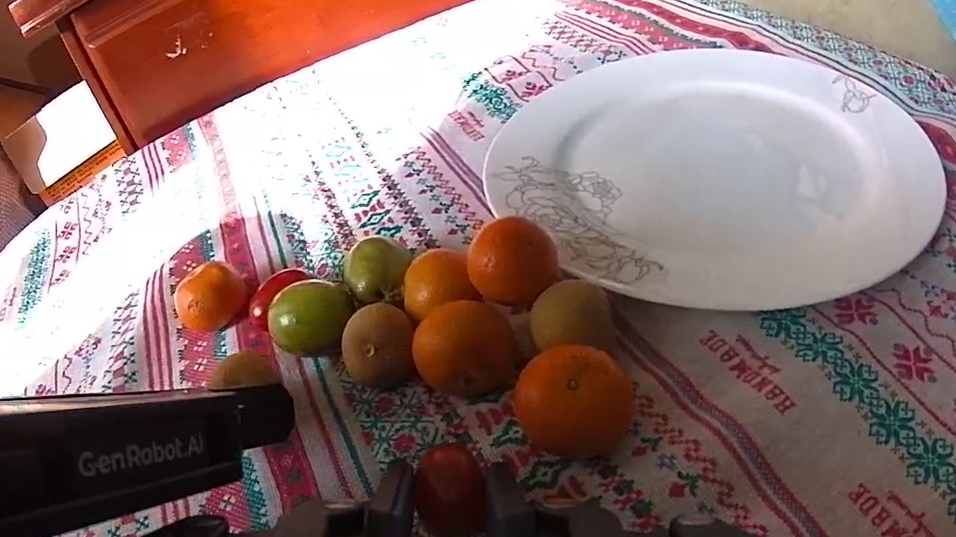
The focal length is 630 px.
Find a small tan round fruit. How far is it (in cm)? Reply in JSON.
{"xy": [377, 338], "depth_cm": 20.3}
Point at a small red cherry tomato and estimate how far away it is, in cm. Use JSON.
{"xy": [269, 289], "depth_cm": 24.5}
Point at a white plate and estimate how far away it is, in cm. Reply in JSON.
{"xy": [713, 179], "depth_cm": 23.9}
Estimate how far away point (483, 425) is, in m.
0.190
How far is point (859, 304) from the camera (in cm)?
17.7
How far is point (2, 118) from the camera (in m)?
0.525
